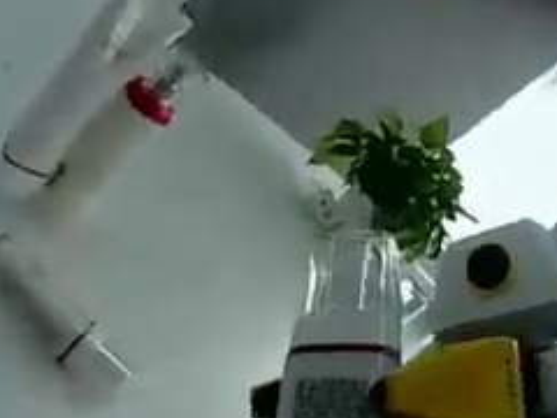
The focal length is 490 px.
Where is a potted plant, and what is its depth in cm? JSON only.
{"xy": [400, 166], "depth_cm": 104.9}
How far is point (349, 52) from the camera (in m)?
2.824
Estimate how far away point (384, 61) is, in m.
2.736
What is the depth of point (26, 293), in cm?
26.2
